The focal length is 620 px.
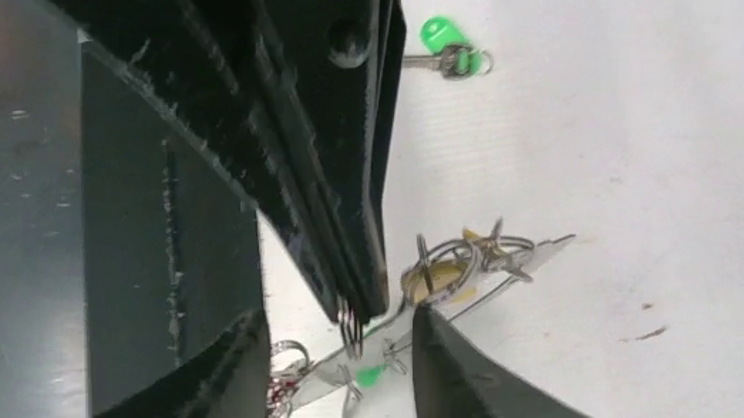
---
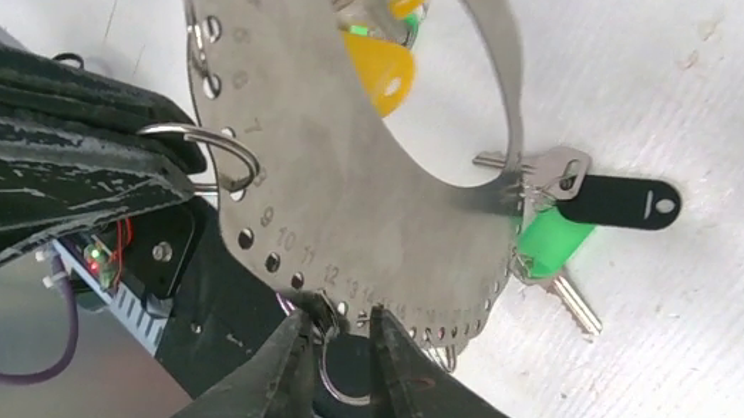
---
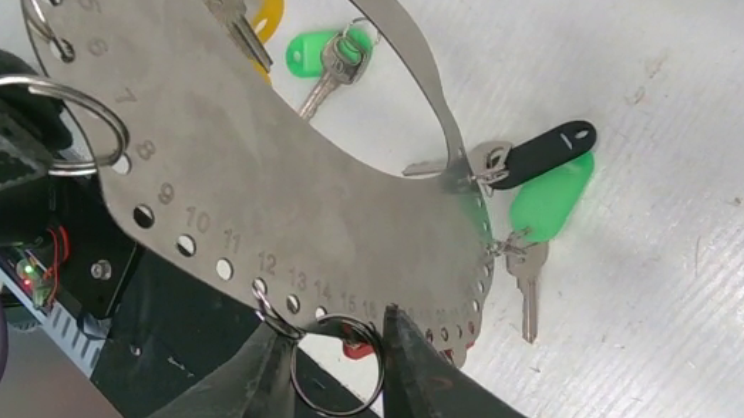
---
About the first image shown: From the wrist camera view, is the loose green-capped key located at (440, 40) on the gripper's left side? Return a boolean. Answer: False
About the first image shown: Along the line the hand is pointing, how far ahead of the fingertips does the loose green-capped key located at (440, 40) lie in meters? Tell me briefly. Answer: About 0.280 m, forward only.
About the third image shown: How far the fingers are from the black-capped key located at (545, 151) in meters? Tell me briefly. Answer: Approximately 0.148 m.
